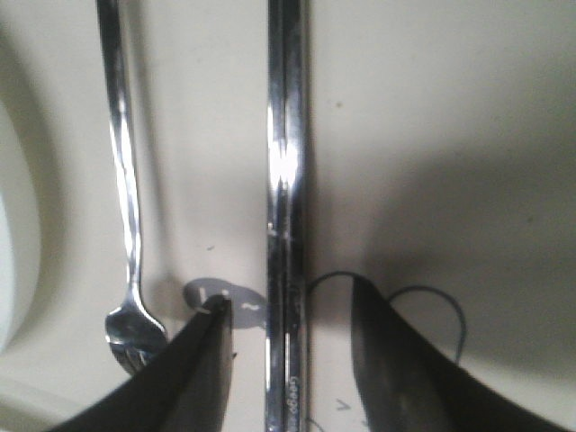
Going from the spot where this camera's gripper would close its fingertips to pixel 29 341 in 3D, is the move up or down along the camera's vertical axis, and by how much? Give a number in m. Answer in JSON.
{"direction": "down", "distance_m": 0.025}

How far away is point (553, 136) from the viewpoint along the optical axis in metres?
0.102

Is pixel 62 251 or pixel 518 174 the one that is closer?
pixel 518 174

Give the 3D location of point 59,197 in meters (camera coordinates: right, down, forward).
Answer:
(-0.079, -0.003, 0.156)

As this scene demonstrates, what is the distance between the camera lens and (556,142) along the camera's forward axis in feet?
0.334

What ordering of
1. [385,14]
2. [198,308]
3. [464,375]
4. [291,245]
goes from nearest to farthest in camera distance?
[464,375]
[385,14]
[291,245]
[198,308]

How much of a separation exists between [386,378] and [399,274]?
0.043 m

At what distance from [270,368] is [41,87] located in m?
0.118

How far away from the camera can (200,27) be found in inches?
4.74

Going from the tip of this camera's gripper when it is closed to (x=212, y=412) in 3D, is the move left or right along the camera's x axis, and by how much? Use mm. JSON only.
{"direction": "left", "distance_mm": 18}

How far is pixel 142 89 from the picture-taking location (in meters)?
0.132

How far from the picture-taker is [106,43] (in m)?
0.128

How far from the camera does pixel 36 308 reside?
178mm

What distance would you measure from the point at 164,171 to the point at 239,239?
0.105 ft

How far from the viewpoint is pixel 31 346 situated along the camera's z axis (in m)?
0.187

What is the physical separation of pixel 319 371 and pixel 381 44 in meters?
0.100

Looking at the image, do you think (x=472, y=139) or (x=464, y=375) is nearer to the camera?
(x=464, y=375)

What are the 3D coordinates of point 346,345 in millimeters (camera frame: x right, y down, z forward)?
(19, 43, 138)

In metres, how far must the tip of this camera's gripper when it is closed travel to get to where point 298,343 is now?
0.027

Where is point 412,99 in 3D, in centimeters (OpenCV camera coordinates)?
(3.1, -2.6, 10.9)

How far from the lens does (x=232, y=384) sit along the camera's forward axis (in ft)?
0.519

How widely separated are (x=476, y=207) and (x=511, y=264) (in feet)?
0.057

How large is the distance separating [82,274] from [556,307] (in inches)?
5.99

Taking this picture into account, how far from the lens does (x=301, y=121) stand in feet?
0.390

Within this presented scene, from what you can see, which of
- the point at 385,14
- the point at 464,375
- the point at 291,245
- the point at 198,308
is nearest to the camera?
the point at 464,375

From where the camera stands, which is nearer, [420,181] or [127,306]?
[420,181]

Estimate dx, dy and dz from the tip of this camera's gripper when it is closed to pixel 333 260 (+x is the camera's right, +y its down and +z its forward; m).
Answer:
(0.011, -0.016, 0.013)
